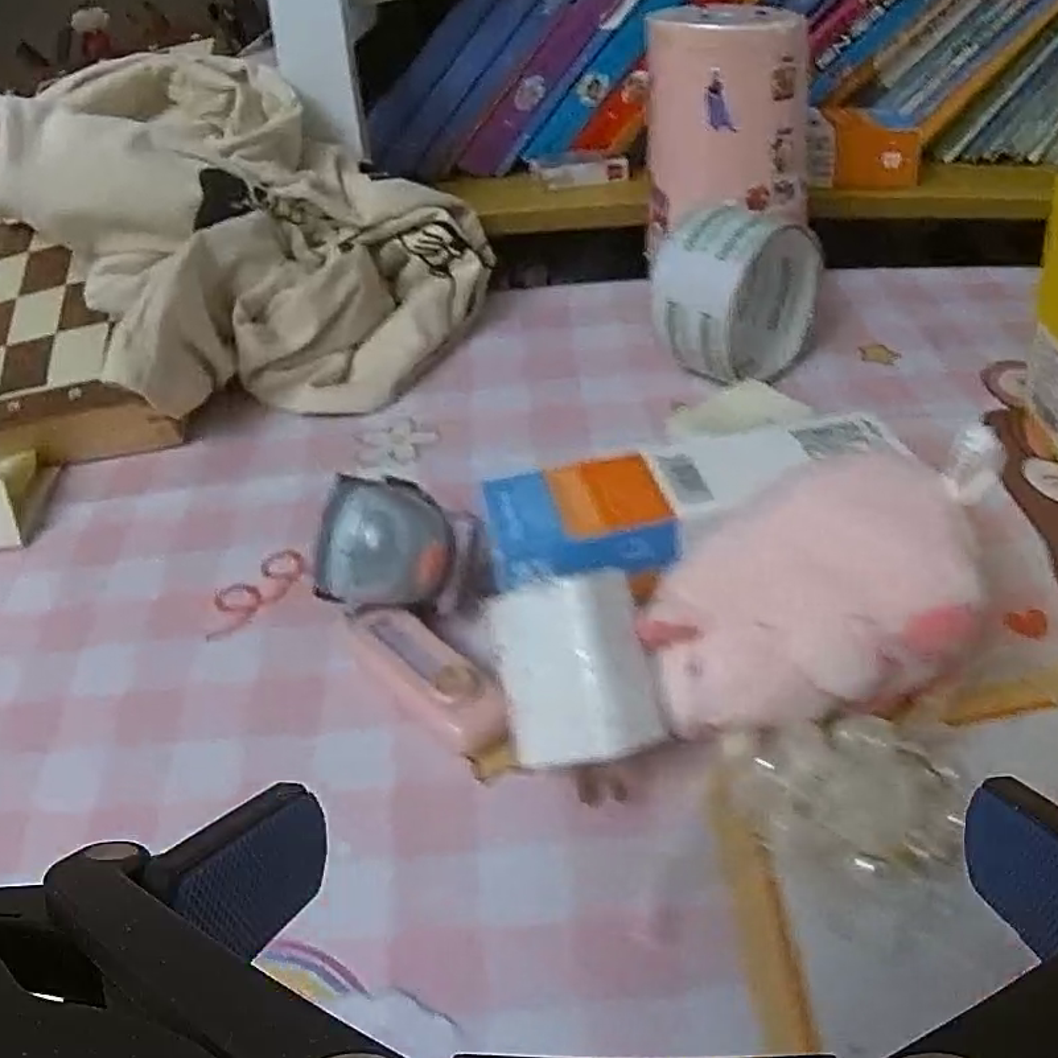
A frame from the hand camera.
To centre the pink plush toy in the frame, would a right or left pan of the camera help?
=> right
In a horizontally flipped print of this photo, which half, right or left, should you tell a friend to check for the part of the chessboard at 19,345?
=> right
